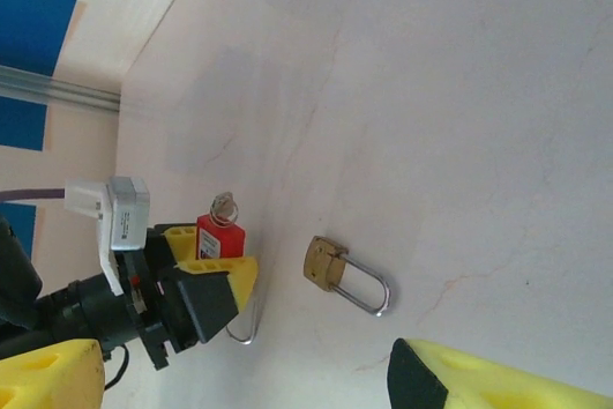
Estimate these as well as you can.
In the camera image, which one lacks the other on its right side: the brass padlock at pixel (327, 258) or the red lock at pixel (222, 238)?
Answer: The brass padlock
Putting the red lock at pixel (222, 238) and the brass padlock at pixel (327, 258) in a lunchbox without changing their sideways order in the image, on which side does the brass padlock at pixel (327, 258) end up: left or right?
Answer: Right
